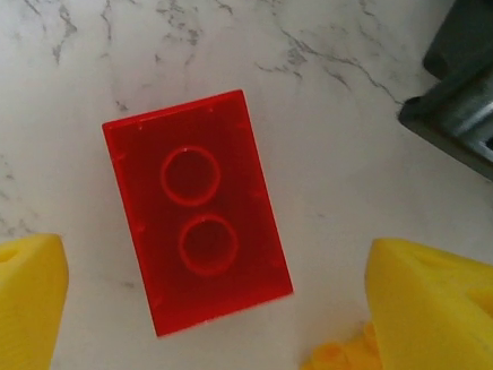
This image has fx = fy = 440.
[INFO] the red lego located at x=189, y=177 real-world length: 4.7 centimeters
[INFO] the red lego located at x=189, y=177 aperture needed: 3.1 centimeters
